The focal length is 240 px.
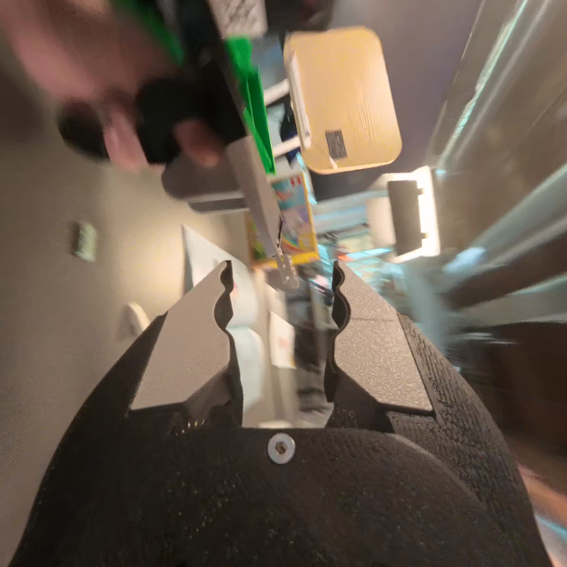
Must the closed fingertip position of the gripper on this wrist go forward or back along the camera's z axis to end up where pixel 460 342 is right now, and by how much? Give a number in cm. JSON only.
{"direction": "forward", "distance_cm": 405.3}

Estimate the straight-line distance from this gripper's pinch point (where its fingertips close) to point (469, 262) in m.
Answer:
3.981

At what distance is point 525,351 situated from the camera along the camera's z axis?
10.768 ft

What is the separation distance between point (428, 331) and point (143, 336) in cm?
551.4

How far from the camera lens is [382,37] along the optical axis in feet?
4.005

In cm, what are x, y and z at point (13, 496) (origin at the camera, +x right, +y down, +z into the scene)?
(-12.7, 10.0, 11.2)

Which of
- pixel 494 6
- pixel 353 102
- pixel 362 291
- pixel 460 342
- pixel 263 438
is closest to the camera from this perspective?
pixel 263 438

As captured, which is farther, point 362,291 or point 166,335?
point 362,291

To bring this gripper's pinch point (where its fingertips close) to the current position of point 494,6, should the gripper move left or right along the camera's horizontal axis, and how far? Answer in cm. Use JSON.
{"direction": "right", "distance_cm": 96.1}

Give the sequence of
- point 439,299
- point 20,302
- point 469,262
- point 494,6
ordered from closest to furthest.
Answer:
point 20,302, point 494,6, point 469,262, point 439,299

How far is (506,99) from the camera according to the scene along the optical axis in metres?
2.803

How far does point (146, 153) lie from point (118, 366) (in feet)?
0.407

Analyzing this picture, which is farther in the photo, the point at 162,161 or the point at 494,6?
the point at 494,6

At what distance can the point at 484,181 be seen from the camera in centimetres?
323.1

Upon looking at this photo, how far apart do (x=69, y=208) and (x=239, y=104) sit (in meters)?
0.136

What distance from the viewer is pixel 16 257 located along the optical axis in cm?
12.9

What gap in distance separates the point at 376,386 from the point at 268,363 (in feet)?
1.551

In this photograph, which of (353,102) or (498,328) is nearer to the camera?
(353,102)

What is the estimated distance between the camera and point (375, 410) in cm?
6.3

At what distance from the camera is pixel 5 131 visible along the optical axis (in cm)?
13.5

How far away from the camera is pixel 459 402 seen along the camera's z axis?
6.2 cm

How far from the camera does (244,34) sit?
0.551 feet

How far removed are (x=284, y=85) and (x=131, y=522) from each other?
2.461ft

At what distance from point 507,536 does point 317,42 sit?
805mm

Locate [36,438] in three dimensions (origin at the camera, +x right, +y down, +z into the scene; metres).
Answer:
(-0.128, 0.081, 0.123)

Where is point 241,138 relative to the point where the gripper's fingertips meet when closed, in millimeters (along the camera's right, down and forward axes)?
(-21, -60, -33)

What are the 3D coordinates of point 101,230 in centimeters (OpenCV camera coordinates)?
(-13.9, -4.0, 18.2)
